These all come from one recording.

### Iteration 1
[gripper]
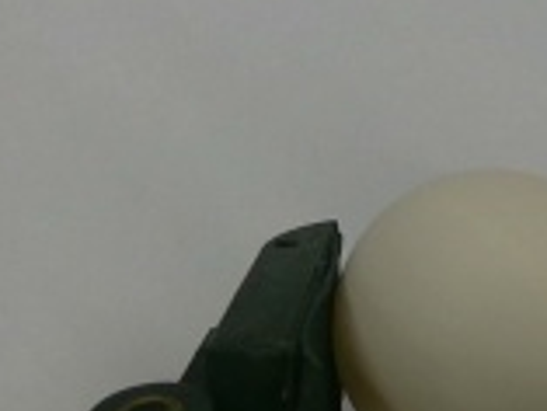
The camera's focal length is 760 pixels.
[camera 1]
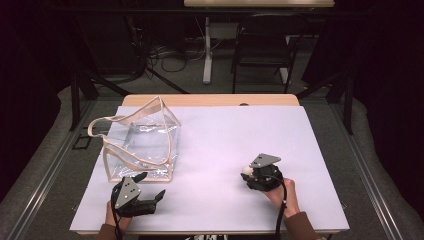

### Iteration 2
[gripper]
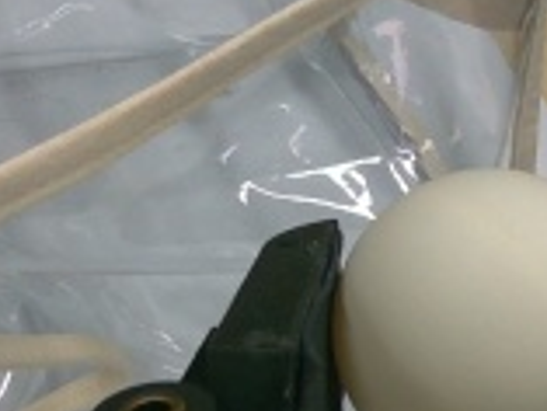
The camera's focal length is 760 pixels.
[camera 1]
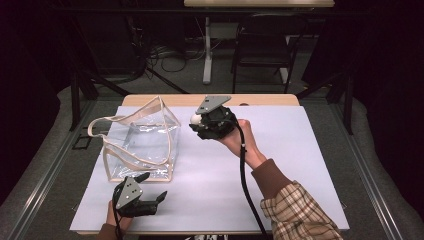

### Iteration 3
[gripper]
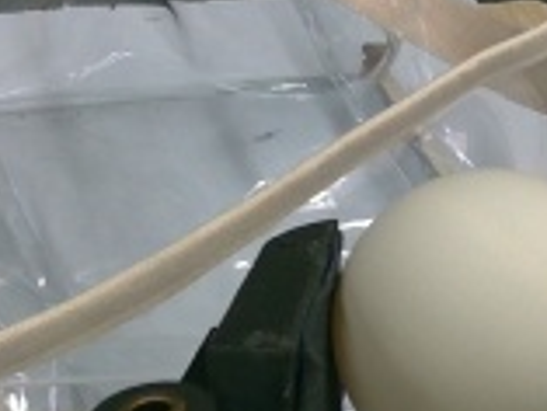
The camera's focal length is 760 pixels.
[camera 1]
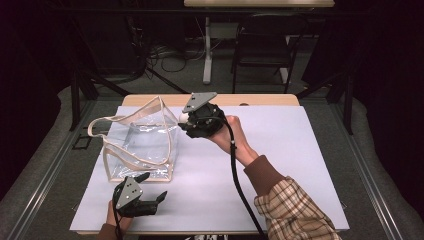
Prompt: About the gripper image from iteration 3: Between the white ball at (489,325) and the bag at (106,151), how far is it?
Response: approximately 34.2 cm

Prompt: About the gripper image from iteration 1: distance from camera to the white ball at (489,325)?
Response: approximately 7.1 cm

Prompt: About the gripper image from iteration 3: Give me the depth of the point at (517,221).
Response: approximately 8.5 cm

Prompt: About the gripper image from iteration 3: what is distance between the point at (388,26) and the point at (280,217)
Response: approximately 17.2 cm

